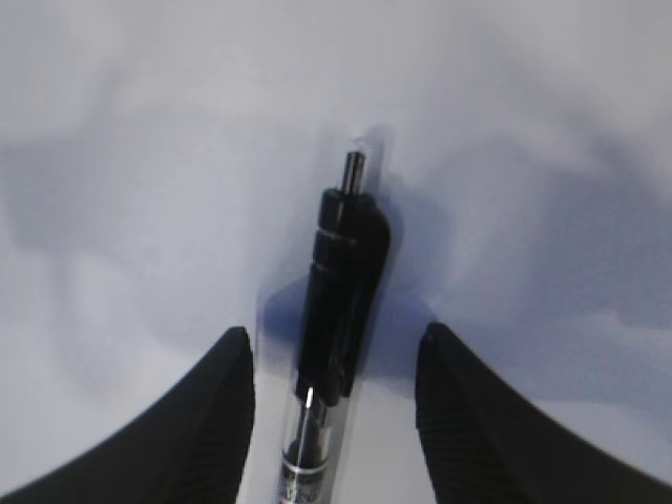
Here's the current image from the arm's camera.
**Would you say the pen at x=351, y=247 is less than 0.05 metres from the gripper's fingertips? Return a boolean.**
true

